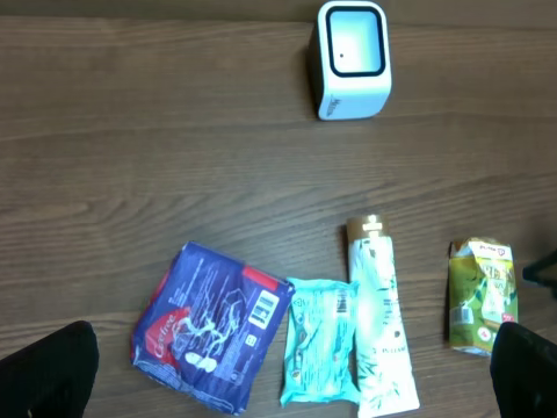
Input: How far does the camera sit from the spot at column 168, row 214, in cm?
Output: 43.3 centimeters
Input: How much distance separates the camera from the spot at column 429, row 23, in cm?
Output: 58.1 centimeters
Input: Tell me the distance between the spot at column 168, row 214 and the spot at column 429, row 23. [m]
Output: 0.490 meters
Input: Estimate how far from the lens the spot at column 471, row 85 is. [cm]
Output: 56.0 centimeters
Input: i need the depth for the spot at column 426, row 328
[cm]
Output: 43.7 centimeters
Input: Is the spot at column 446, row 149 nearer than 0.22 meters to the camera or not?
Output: No
